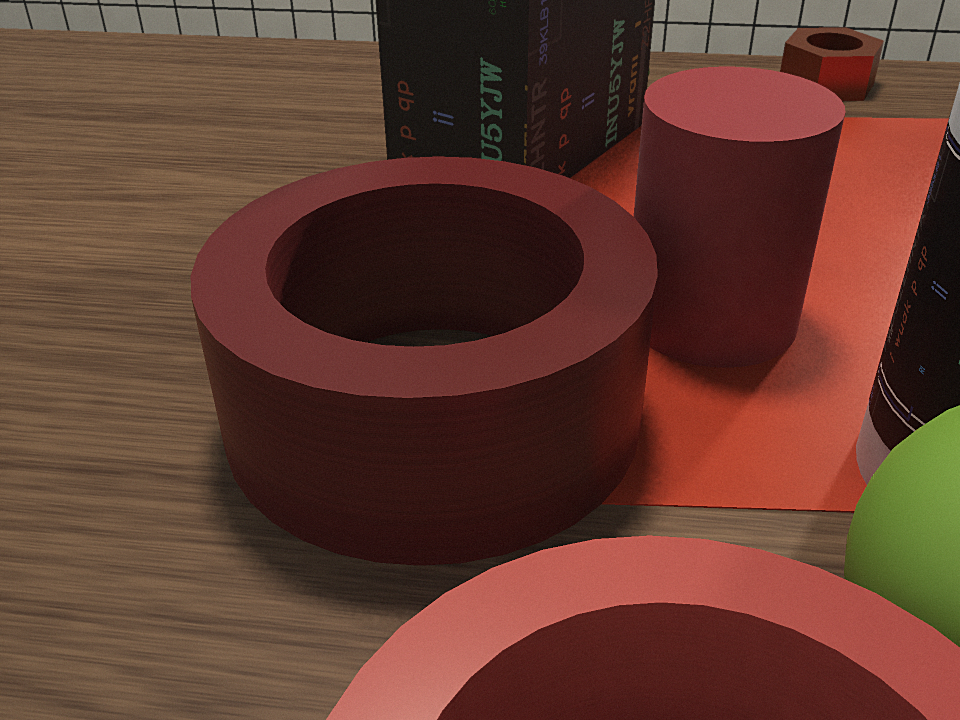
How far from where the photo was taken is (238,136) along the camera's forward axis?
16.23 inches

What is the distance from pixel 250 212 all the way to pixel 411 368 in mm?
82

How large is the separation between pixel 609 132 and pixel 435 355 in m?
0.22

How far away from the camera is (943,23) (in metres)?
0.77

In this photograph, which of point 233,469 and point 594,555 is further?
point 233,469

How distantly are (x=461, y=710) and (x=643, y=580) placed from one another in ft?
0.11

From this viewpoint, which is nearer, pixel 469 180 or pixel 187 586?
pixel 187 586

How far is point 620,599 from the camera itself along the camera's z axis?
15.1cm

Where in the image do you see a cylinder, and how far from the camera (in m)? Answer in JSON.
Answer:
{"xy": [733, 207], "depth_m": 0.248}

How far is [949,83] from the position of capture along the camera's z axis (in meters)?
0.45

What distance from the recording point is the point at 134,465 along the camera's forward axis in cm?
24.8

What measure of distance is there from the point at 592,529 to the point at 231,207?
20.1 centimetres

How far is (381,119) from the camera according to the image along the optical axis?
0.42m

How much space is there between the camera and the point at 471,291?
0.28 m

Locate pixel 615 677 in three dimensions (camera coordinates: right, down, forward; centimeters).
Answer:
(2.2, 5.2, 16.1)

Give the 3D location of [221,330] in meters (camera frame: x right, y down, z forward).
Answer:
(-0.055, -0.006, 0.211)

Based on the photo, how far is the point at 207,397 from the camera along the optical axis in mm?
270

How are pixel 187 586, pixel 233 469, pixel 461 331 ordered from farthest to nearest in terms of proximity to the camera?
pixel 461 331
pixel 233 469
pixel 187 586
